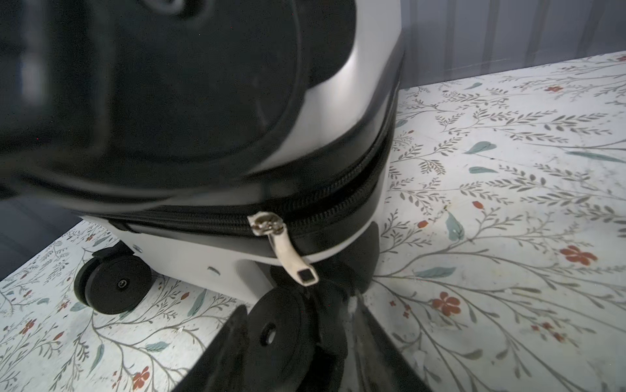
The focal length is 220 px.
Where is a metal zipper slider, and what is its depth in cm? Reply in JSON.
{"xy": [268, 225], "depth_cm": 8.4}
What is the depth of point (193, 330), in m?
0.203
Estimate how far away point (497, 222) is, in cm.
18.1
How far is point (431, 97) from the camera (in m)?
0.371
